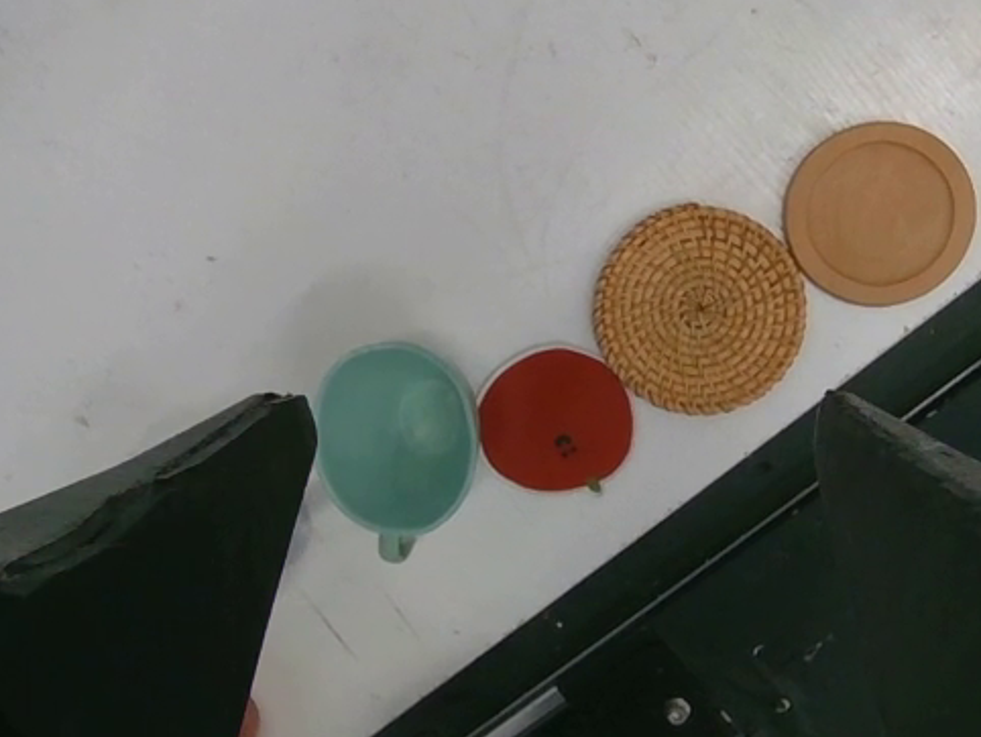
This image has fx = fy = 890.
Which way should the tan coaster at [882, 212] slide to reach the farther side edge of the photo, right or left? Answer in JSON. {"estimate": "left"}
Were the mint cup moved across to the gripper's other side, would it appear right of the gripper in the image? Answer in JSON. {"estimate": "yes"}
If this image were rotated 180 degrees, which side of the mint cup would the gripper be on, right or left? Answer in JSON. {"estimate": "left"}
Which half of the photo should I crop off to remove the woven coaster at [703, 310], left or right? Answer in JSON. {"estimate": "right"}
